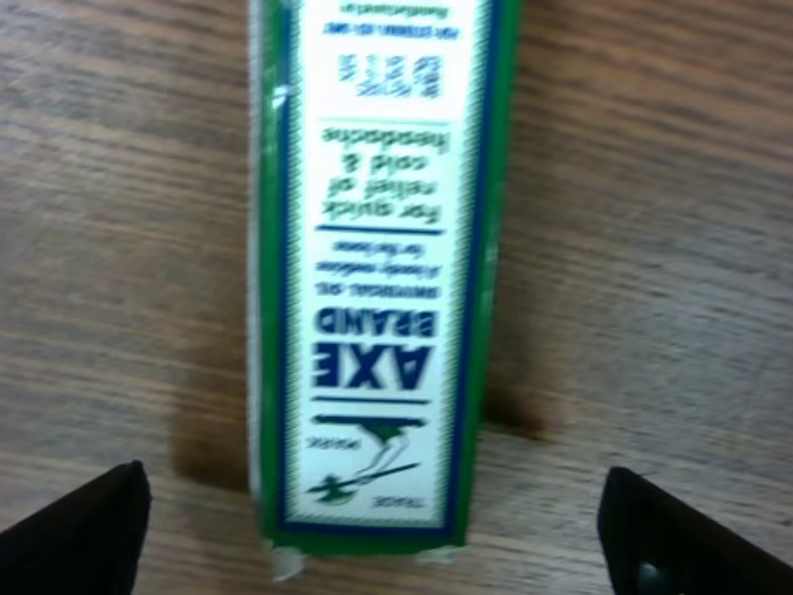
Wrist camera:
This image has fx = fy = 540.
Verify: TCP axis passes within 5 cm of the green box seen at (x=384, y=75).
no

how far is the green box seen at (x=384, y=75) in front of gripper along the direction its pointing
Use cm. Leave out the unit.
0.6

